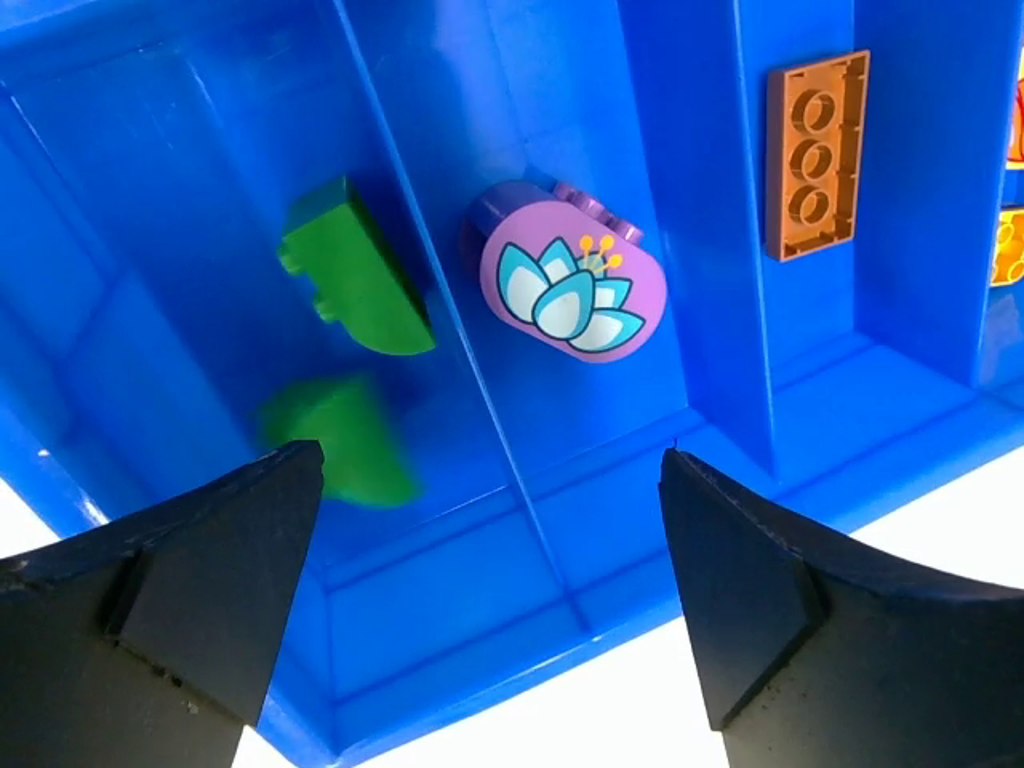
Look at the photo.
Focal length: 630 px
Question: If air were blown at the orange-brown block at column 816, row 103 from the photo's middle outward, which way would the orange-brown block at column 816, row 103 be pushed, right or left?
Answer: Right.

Question: A mislabeled point sits on the small green plastic block at column 336, row 244 although it was supposed to mark the orange-brown block at column 816, row 103. Is the mistake an offset to the left or right?
Answer: Left.

